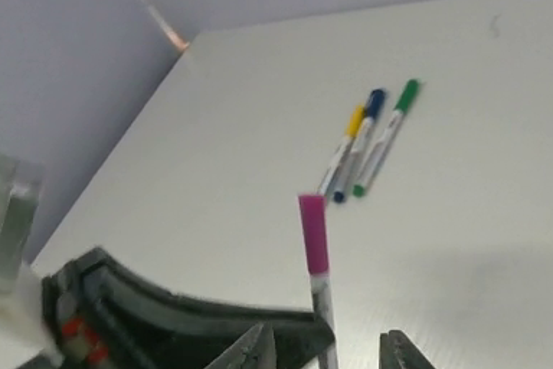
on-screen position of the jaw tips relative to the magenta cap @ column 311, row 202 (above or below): below
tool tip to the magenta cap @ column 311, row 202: 128 mm
